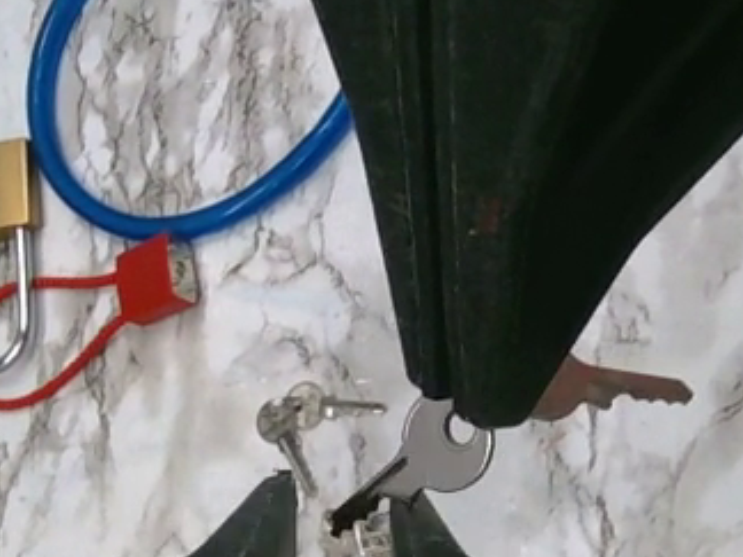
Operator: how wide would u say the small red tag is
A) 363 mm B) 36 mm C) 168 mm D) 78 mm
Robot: B
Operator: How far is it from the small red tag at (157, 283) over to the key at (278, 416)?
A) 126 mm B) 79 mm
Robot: B
